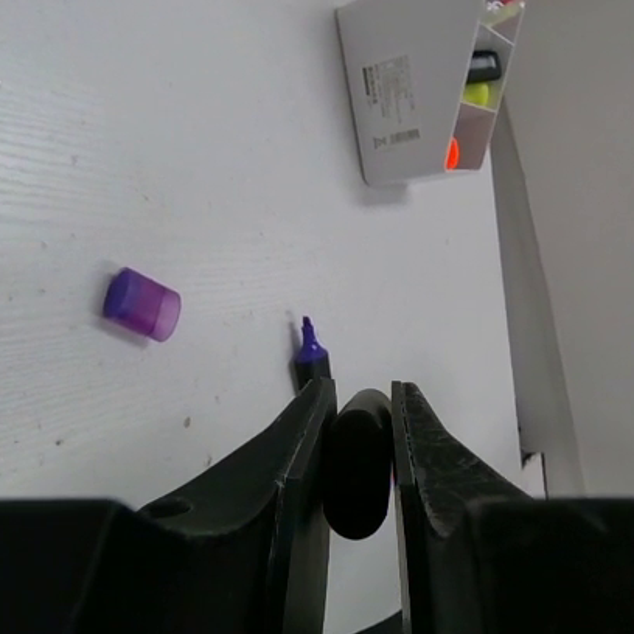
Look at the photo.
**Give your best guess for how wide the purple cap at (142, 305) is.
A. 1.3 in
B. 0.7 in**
A.

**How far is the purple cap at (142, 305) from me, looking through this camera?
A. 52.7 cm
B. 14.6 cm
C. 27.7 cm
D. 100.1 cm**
C.

